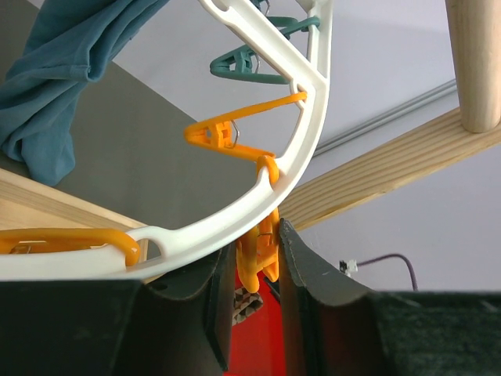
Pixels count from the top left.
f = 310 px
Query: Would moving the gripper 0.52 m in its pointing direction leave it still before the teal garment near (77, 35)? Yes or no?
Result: no
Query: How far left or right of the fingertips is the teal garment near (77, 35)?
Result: left by 0.177 m
